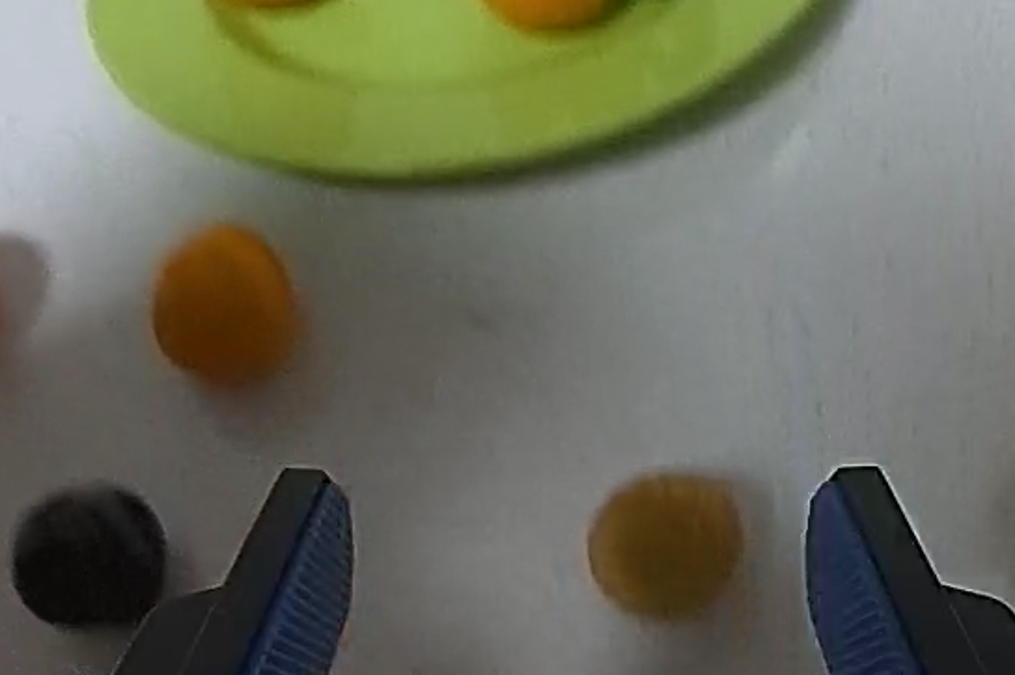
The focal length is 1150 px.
### From this vantage point, how far off is the yellow-brown fruit at <663, 541>?
0.183 m

### Wider than 0.01 m? I mean the yellow-brown fruit at <663, 541>. (yes/no)
Yes

### Which would the camera see as farther away: the lime-green plate at <749, 41> or the dark fruit at <86, 552>?
The lime-green plate

